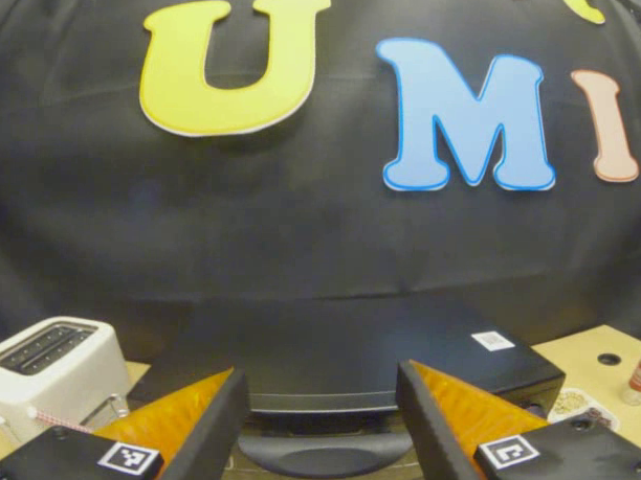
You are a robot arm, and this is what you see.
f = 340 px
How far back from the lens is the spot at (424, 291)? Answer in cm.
54.6
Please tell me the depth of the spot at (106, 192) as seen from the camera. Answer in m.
0.476
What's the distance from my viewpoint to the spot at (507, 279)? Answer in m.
0.556
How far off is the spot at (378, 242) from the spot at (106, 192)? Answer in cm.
46.6
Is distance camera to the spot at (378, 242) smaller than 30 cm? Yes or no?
No.
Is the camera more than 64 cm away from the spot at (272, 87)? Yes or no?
No.
